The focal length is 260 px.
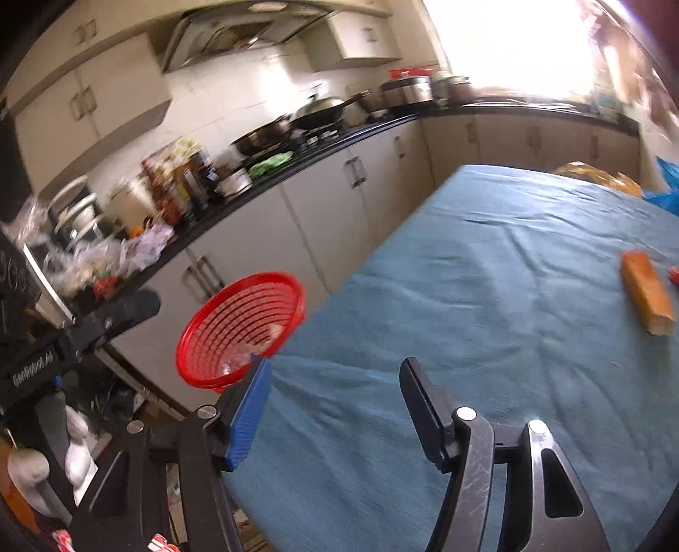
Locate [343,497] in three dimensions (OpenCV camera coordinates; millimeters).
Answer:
(6, 138, 137)

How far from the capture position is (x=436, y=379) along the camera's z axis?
18.4cm

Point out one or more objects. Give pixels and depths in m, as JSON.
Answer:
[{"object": "desk", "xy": [488, 297], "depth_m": 0.222}]

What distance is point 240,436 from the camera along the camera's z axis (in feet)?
0.239

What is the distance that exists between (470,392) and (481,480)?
139 millimetres

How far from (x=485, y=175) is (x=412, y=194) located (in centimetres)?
109.4

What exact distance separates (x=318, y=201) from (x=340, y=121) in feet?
1.991

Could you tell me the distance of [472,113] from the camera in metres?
1.086

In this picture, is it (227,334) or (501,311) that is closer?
(501,311)

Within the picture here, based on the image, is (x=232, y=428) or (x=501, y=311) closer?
(x=232, y=428)

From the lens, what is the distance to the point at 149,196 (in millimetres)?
770

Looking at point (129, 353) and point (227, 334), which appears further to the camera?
point (129, 353)

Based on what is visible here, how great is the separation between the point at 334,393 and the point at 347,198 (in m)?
1.030

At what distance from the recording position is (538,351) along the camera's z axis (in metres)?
0.161

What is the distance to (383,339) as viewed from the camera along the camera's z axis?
0.758ft

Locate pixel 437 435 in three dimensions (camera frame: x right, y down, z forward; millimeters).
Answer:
(32, 44, 68)

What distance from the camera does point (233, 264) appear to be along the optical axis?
0.822 meters

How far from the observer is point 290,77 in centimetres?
122.0
